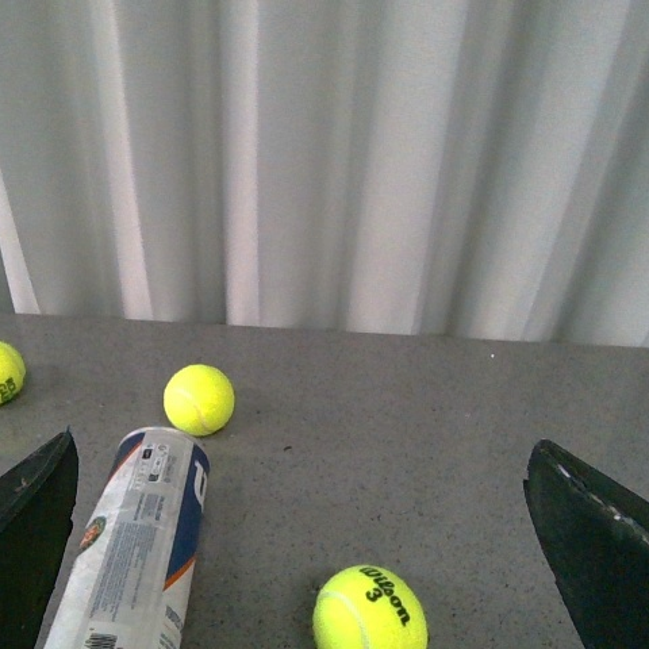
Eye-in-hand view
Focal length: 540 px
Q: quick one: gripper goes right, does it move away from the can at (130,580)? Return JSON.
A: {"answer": true}
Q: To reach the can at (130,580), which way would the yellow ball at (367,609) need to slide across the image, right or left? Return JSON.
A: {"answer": "left"}
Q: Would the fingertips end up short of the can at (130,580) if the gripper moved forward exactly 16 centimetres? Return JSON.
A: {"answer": false}
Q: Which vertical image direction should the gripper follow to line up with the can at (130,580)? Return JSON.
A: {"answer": "down"}
